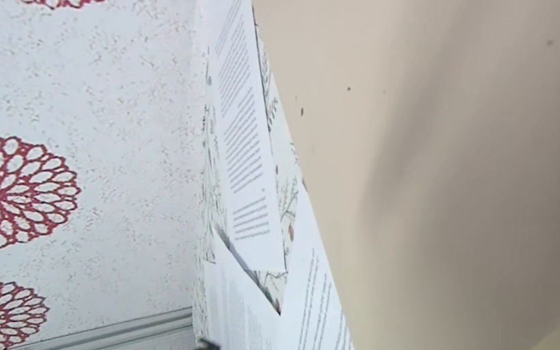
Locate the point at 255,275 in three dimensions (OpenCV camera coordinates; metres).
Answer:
(-0.018, 0.084, 0.445)

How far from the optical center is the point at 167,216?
0.85 meters

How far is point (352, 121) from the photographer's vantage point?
6.68 inches

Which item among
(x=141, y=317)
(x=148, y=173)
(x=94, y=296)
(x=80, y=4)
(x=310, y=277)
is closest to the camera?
(x=310, y=277)

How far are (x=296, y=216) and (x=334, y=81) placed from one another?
0.14 m

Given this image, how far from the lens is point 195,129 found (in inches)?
29.09

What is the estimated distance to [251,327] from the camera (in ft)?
1.55

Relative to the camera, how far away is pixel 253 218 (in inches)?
16.95

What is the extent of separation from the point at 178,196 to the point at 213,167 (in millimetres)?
226

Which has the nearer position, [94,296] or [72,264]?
[72,264]

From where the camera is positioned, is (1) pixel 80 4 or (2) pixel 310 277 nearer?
(2) pixel 310 277

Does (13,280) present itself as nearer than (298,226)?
No

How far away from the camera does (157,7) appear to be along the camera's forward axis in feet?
1.94

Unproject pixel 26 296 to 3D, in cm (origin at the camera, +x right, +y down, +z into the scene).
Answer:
(-41.8, 18.4, 89.2)

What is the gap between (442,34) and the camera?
0.381 feet

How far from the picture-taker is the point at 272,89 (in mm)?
338

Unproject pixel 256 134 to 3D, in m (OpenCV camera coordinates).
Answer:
(-0.017, -0.034, 0.398)

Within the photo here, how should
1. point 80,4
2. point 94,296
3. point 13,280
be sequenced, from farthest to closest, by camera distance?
point 94,296
point 13,280
point 80,4

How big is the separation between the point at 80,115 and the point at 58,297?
0.38 metres

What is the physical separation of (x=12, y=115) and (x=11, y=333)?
464 mm

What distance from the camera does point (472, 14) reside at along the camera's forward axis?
10.5 centimetres

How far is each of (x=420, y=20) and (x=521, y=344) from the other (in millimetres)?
83

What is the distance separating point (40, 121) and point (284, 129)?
0.47 m
